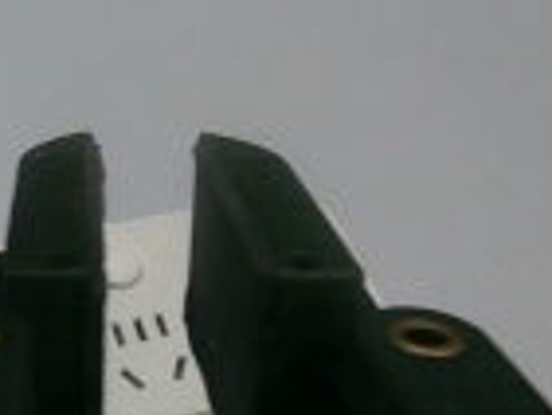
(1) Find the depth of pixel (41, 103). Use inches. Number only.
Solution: 13.0
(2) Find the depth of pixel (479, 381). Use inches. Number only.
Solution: 3.0
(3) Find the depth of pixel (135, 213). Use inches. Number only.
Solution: 12.0
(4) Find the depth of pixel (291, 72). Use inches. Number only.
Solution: 14.6
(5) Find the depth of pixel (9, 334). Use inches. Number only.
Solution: 2.9
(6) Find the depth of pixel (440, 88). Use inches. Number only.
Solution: 15.1
